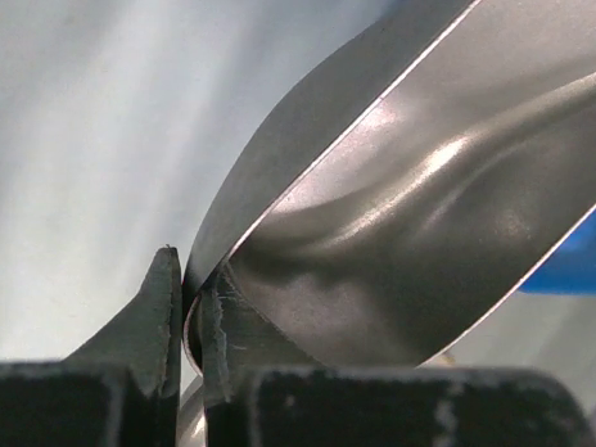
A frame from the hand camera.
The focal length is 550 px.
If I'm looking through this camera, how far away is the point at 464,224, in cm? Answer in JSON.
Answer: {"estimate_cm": 17.6}
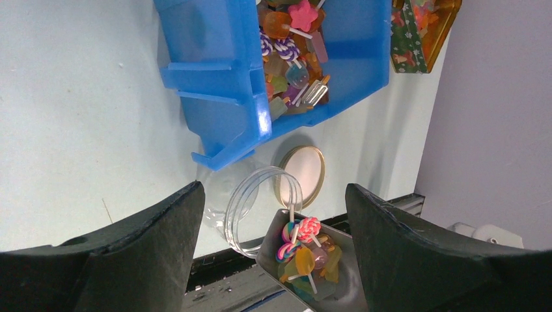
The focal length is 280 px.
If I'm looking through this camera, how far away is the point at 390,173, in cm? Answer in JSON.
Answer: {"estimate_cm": 57.5}
